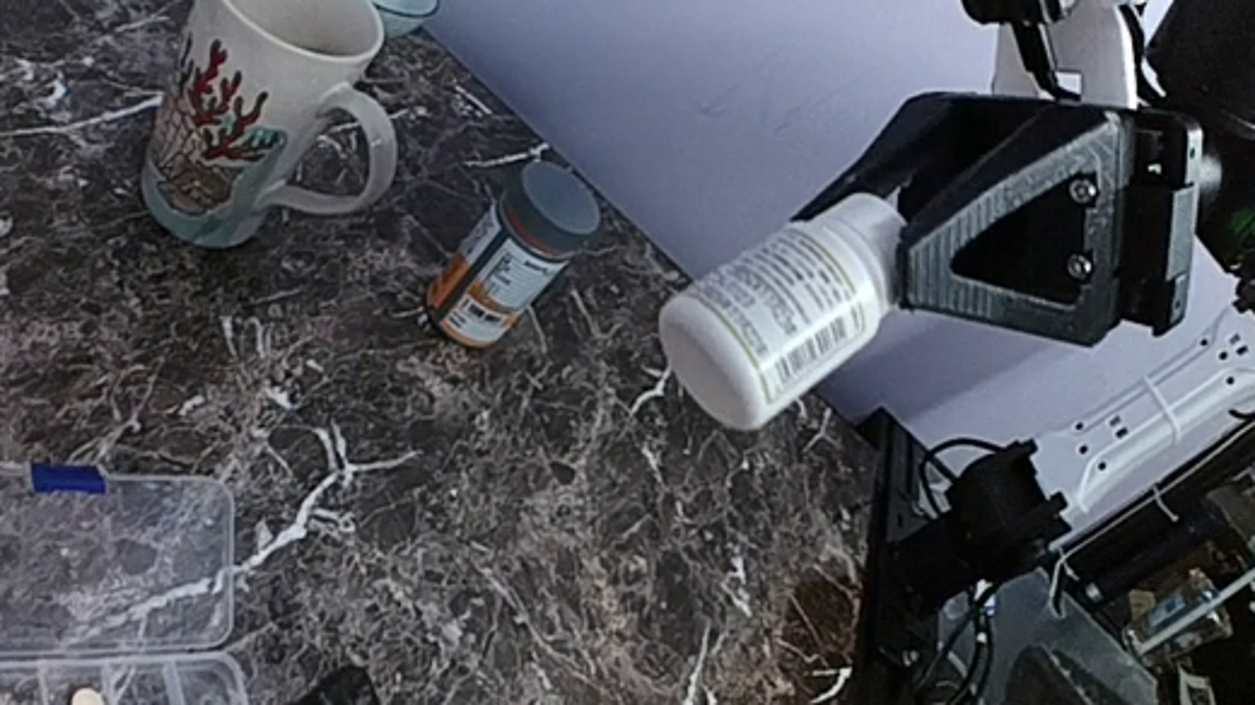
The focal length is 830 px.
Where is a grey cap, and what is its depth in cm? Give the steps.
Location: (549, 204)
Edges: (519, 176), (584, 241)
Size in the image = sqrt((584 - 519)^2 + (241 - 176)^2) = 92 px
True size ≈ 4.8 cm
Distance from the camera = focal length * true size / size in the image = 830 * 4.8 / 92 = 43.3 cm
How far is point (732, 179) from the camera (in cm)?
75.7
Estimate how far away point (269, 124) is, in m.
0.336
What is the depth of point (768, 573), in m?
0.523
